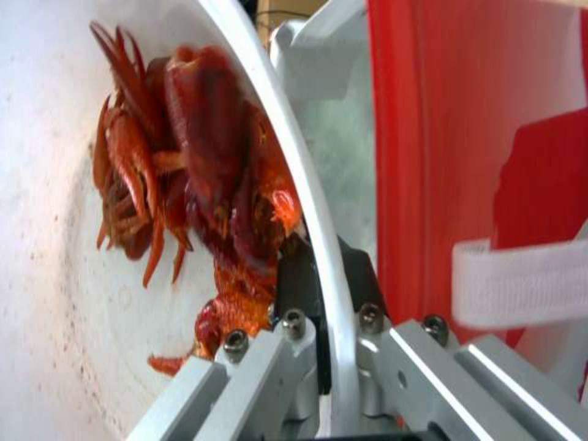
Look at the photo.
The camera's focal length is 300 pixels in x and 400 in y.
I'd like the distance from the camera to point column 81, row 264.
0.193 meters.

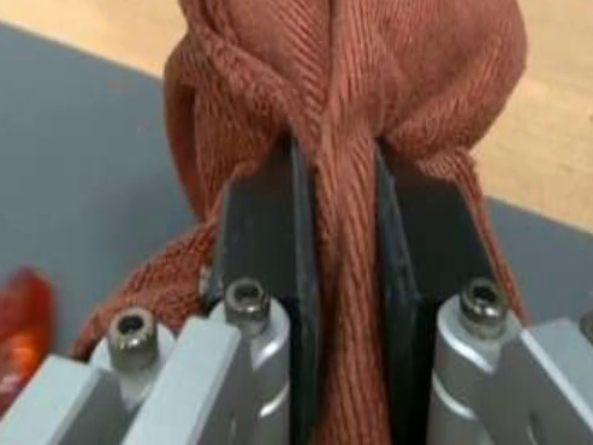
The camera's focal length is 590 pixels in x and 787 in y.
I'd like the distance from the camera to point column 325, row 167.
0.115 meters.

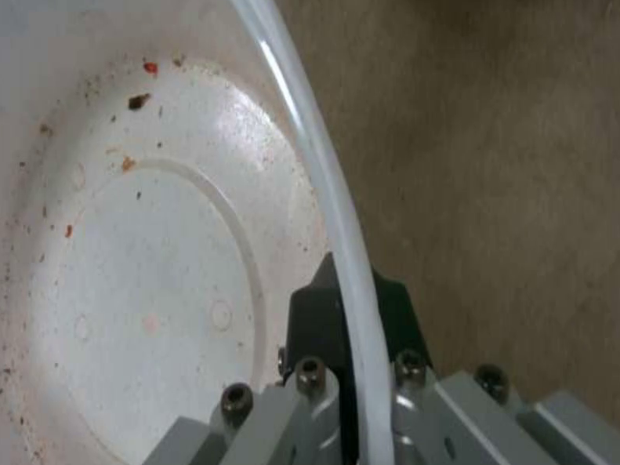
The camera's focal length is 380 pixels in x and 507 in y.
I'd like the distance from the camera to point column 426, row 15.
0.632 meters.

